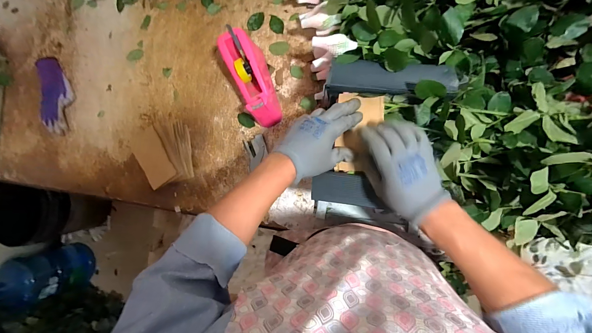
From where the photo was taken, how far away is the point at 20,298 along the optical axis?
3.773ft

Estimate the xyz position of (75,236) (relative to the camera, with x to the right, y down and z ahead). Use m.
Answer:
(-1.253, 0.398, 1.469)

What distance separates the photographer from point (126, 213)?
5.178 ft

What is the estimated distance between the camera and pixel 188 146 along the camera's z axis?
2.172 ft

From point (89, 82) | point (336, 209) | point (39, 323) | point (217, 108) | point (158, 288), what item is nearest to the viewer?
point (158, 288)

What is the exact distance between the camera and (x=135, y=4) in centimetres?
71.3

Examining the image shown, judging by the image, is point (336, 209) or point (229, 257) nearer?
point (229, 257)

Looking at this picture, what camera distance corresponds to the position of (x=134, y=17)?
71.8 cm

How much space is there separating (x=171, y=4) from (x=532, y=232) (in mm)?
956

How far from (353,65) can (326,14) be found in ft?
0.450

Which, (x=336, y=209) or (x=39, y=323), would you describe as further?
(x=39, y=323)

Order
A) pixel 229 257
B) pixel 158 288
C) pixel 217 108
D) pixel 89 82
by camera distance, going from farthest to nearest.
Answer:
1. pixel 89 82
2. pixel 217 108
3. pixel 229 257
4. pixel 158 288

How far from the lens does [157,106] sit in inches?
27.24

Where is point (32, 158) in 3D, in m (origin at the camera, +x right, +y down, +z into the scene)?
(-0.744, -0.022, 0.730)

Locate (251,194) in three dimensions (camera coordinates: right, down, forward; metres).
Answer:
(-0.063, 0.039, 0.364)

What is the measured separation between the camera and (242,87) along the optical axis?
22.76 inches

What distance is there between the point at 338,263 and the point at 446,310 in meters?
0.116

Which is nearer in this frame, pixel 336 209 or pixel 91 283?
pixel 336 209

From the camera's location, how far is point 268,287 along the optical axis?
27.9 cm

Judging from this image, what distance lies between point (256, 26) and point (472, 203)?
24.11 inches

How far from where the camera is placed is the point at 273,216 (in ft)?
2.051

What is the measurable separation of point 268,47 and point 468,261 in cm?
60.2

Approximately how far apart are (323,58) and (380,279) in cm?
42.9
